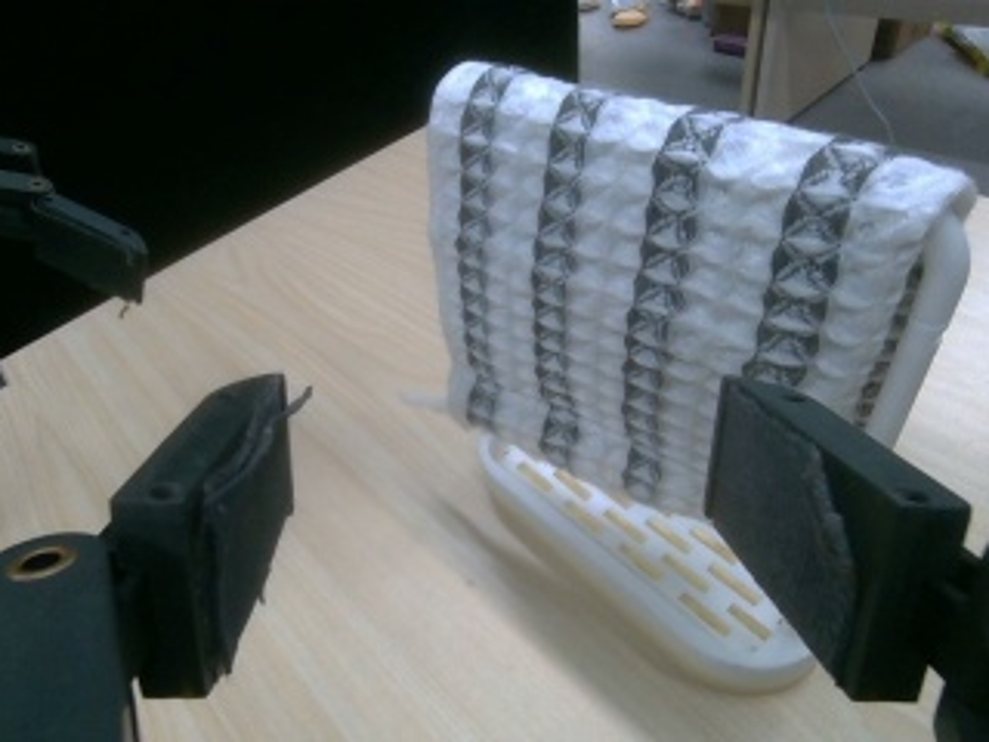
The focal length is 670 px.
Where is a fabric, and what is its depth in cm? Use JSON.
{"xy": [678, 242], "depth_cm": 16.4}
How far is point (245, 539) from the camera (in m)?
0.077
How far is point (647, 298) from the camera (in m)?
0.180
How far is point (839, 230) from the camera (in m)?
0.135
